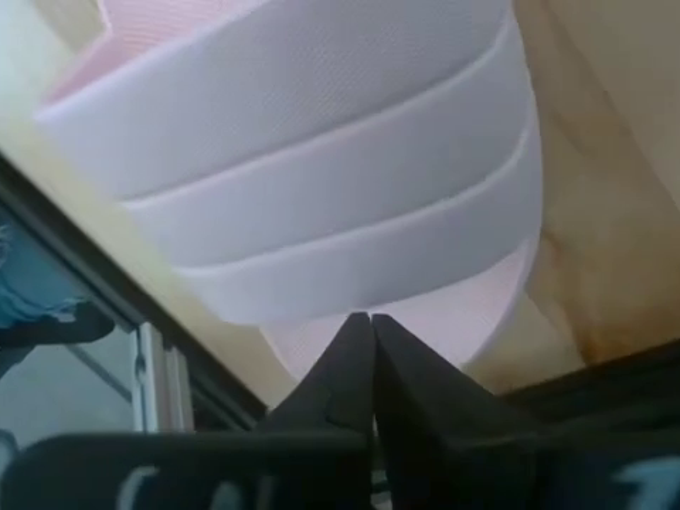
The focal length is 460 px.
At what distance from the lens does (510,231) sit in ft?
0.361

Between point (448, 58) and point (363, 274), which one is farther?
point (363, 274)

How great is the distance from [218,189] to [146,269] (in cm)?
12.4

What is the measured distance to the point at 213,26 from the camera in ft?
0.249

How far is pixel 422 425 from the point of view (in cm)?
7.0

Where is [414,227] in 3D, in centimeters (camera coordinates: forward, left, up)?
(10.4, -1.7, 0.6)

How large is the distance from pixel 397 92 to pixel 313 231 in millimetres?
36

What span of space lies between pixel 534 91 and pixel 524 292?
2.59 inches

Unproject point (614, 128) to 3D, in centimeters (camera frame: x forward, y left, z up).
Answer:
(11.9, -7.1, 3.3)

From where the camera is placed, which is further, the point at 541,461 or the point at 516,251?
the point at 516,251

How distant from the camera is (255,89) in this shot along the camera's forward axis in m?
0.082

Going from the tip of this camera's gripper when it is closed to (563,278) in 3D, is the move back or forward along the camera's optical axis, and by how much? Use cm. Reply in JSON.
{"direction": "forward", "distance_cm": 3.7}

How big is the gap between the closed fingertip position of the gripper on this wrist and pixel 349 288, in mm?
14

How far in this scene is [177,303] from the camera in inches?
8.29

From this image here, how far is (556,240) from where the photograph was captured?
140mm

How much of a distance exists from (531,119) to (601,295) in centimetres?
7.5

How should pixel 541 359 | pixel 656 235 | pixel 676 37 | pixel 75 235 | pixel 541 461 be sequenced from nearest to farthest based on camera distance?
pixel 541 461 → pixel 676 37 → pixel 656 235 → pixel 541 359 → pixel 75 235

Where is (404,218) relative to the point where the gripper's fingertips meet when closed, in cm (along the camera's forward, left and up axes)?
(-0.7, -0.5, 2.6)

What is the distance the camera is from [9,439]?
606 millimetres

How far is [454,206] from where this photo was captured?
101 millimetres

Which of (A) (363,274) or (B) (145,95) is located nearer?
(B) (145,95)

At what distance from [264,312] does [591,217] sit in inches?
3.83

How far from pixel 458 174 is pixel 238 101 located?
4.6 centimetres

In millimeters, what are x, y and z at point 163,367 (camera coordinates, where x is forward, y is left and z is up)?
(209, 80, -51)

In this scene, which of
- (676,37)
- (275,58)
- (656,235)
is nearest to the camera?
(275,58)

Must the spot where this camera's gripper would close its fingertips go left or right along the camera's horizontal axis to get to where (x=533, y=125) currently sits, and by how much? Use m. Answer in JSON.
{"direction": "right", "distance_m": 0.033}

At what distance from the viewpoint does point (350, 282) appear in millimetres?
115
